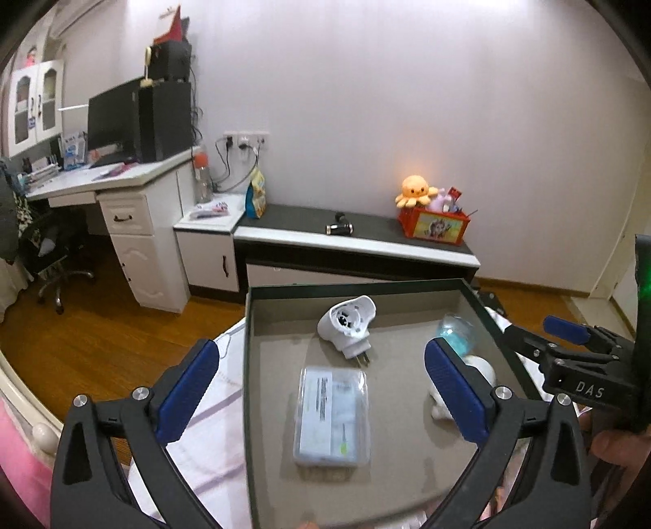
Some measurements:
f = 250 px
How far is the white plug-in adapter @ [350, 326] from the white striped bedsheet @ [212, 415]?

0.166 metres.

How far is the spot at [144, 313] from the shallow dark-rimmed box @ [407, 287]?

1.340 metres.

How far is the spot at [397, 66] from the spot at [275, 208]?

0.967 metres.

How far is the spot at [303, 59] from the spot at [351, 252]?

0.942 metres.

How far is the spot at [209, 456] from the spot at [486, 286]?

1.923 metres.

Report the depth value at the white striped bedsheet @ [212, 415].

0.188 metres.

